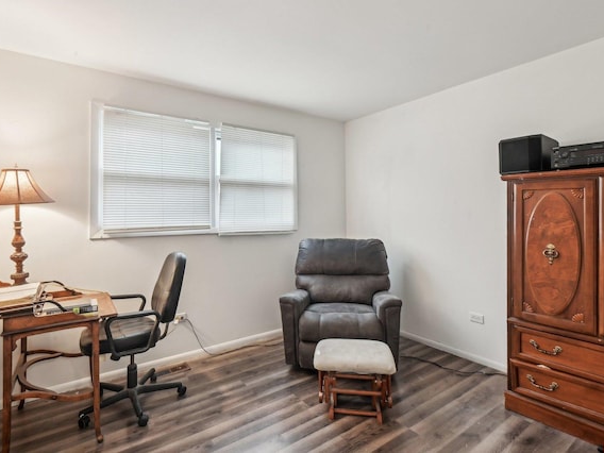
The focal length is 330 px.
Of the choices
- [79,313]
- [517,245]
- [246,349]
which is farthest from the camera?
[246,349]

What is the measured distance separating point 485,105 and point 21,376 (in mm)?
4019

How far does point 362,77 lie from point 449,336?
2570mm

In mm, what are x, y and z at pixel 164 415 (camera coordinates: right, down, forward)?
(-936, 1279, 2186)

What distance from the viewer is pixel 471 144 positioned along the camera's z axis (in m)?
3.02

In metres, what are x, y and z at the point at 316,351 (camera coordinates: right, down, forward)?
(0.10, 0.88, 2.30)

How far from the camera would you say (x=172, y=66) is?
2.59 metres

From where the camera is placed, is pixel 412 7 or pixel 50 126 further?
pixel 50 126

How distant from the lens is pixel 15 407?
7.32 ft

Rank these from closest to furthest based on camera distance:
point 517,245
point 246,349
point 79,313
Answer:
point 79,313
point 517,245
point 246,349

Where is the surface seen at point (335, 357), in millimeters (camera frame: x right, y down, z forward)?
(219, 872, 2184)

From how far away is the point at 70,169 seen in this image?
2487mm

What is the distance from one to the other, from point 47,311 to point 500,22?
10.6 ft

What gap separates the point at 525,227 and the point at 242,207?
7.91ft

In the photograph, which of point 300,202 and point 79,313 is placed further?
point 300,202

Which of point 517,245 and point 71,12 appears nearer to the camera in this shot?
point 71,12

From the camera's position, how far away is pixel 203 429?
205cm

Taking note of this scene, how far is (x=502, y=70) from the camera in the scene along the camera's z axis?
2.81m

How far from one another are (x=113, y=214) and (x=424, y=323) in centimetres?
315

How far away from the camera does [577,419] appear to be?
2.00 m

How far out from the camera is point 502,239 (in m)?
2.83

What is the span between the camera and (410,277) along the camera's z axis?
3.56 m

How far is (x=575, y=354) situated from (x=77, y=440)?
3.06 metres
